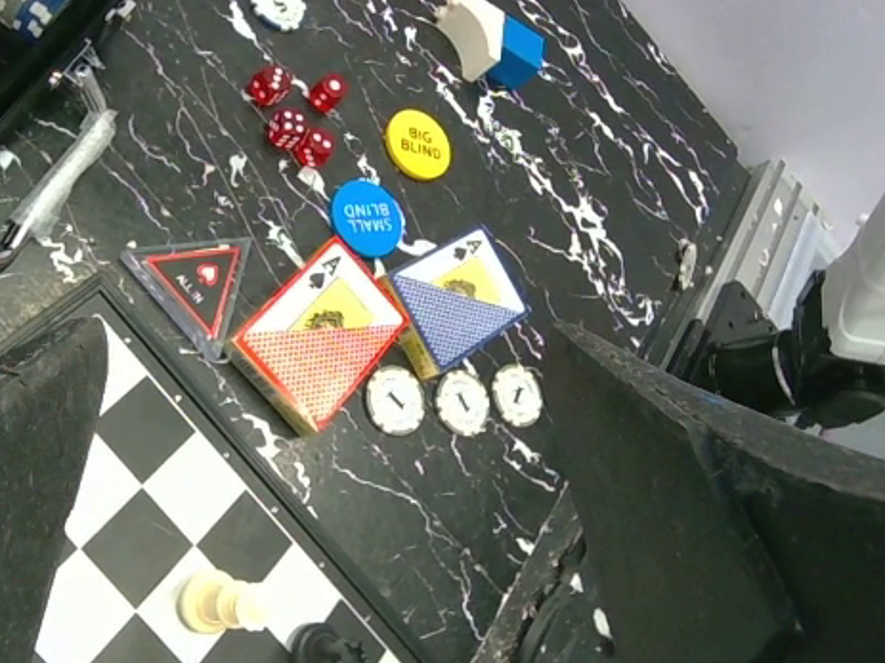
* **the yellow button near x=417, y=146 to the blue button near x=367, y=218 straight line (metres):** 0.074
* **the yellow button near x=417, y=146 width (metres):** 0.050
